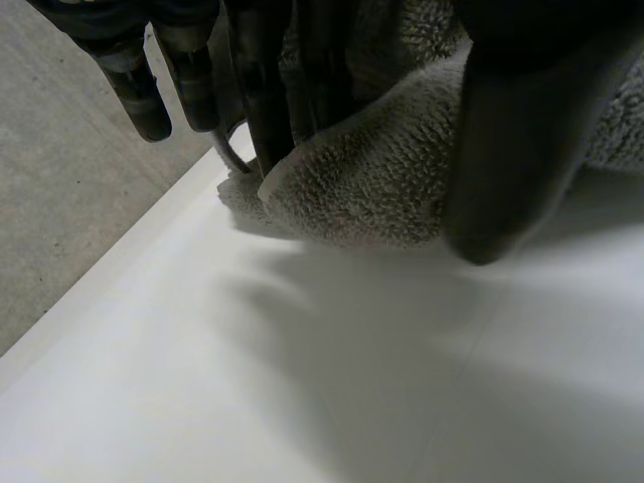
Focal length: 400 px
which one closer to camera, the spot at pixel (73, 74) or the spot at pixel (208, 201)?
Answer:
The spot at pixel (208, 201) is in front.
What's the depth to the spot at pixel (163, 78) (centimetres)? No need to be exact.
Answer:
Roughly 57 cm from the viewpoint.
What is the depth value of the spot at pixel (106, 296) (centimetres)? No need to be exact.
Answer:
Maybe 41 cm.
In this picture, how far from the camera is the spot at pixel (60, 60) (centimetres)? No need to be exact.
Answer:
50 cm, roughly.
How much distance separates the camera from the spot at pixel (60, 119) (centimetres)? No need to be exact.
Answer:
Roughly 50 cm.
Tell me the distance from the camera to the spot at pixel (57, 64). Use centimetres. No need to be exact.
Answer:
I'd say 49 cm.
